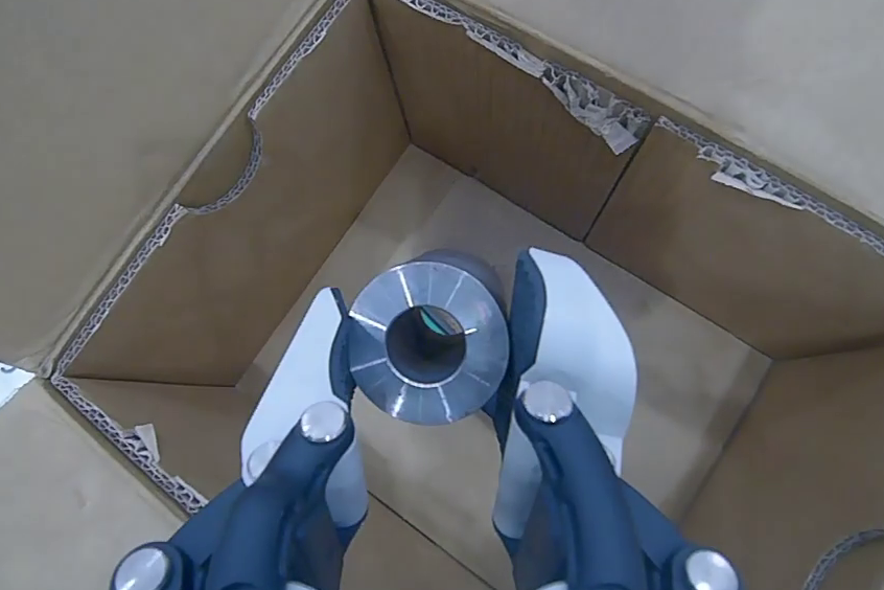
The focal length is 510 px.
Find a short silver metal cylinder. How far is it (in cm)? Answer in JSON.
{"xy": [429, 344], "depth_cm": 11.9}
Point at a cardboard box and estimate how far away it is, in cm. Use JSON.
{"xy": [667, 18], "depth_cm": 18.9}
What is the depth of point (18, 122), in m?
0.177
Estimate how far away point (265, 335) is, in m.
0.357
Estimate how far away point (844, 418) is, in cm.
22.0
